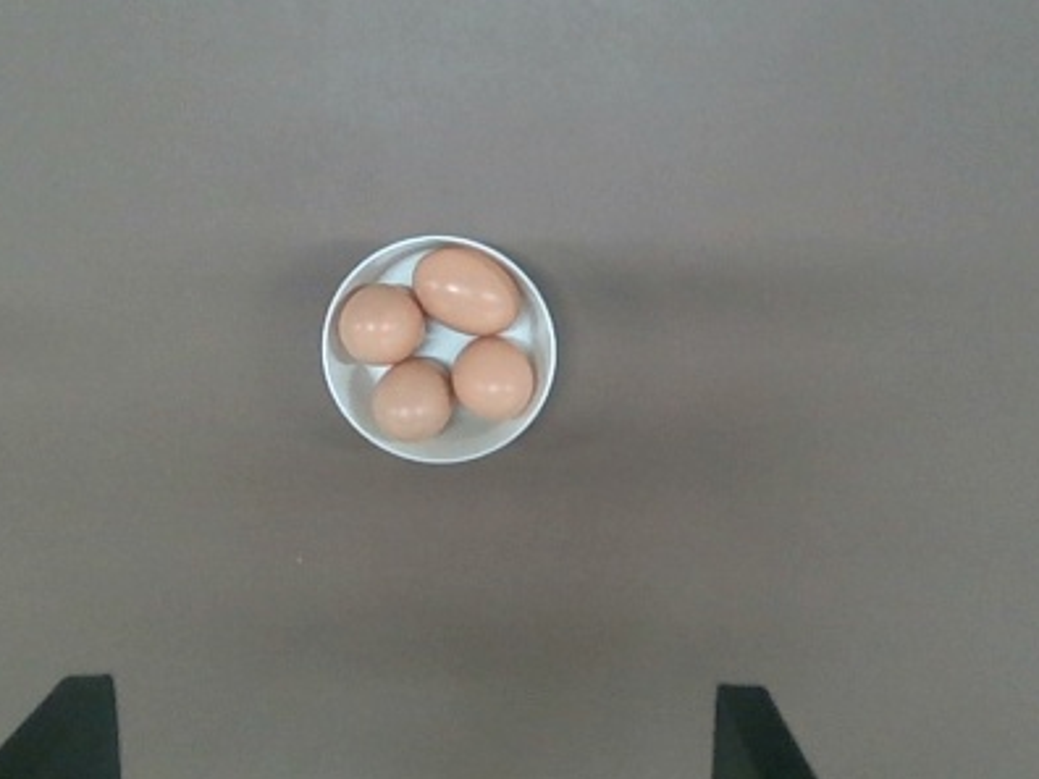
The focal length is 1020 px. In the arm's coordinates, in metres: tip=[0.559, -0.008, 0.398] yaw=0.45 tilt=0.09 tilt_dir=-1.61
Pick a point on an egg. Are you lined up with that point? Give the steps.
Egg: at (465, 287)
Spot straight below the gripper: (493, 315)
Error right in the image ≈ -0.014 m
Error up in the image ≈ 0.015 m
Image right, in the arm's axes = (cos(yaw), sin(yaw)) = (cos(0.45), sin(0.45)) = (0.900, 0.435)
Image up, in the arm's axes = (-sin(yaw), cos(yaw)) = (-0.435, 0.900)
Move = error right · image right + error up · image up = -0.014 · (0.900, 0.435) + 0.015 · (-0.435, 0.900) = (-0.019, 0.007) m
Goal = tip + move = (0.559, -0.008) + (-0.019, 0.007) = (0.540, -0.001) m
Length of the move = √((-0.019)² + 0.007²) = 0.02025 m
Lined up (within 0.02 m)? 0.02025 ≥ 0.02, so no
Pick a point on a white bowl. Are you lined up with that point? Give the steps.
White bowl: at (470, 436)
Spot straight below the gripper: (493, 315)
Error right in the image ≈ -0.013 m
Error up in the image ≈ -0.066 m
Image right, in the arm's axes = (cos(yaw), sin(yaw)) = (cos(0.45), sin(0.45)) = (0.900, 0.435)
Image up, in the arm's axes = (-sin(yaw), cos(yaw)) = (-0.435, 0.900)
Move = error right · image right + error up · image up = -0.013 · (0.900, 0.435) + (-0.066) · (-0.435, 0.900) = (0.017, -0.065) m
Goal = tip + move = (0.559, -0.008) + (0.017, -0.065) = (0.576, -0.073) m
Length of the move = √(0.017² + (-0.065)²) = 0.067 m
Lined up (within 0.02 m)? 0.067 ≥ 0.02, so no
